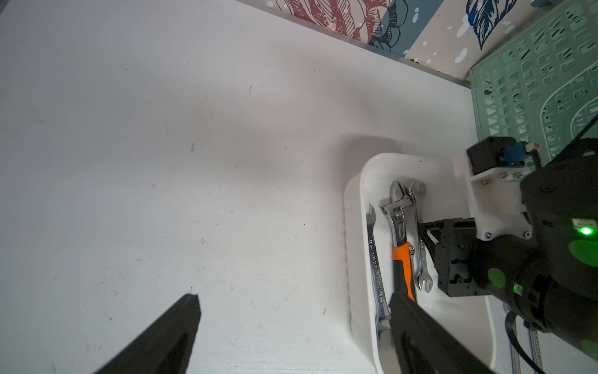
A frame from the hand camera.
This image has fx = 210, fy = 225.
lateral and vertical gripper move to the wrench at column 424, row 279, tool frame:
right: 181 millimetres; down: 158 millimetres
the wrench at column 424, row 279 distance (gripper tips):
279 millimetres
